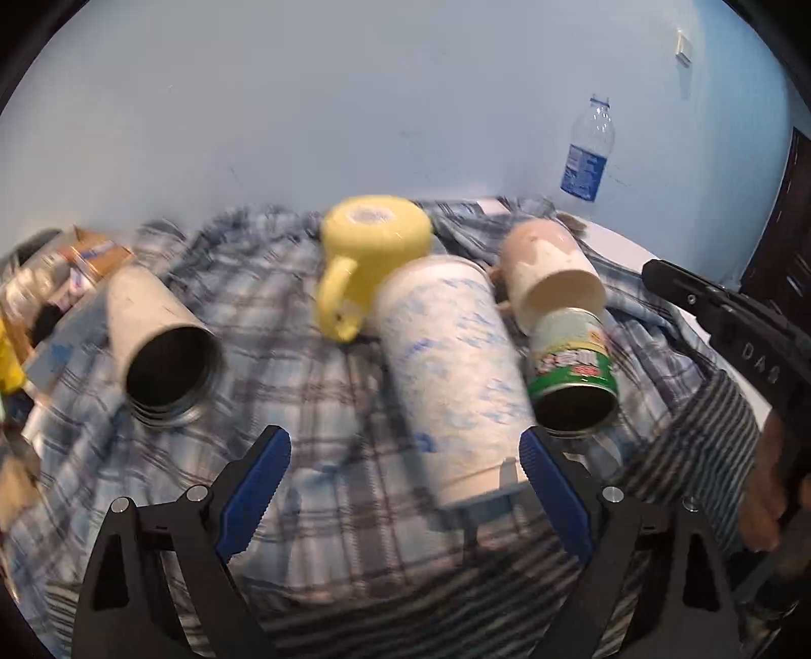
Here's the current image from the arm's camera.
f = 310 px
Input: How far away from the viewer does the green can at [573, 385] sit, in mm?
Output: Approx. 158 millimeters
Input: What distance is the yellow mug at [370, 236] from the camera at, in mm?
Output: Approx. 202 millimeters
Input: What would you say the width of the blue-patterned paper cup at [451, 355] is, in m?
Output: Approx. 0.069 meters
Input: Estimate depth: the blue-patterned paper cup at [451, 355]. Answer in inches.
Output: Approx. 6.2 inches
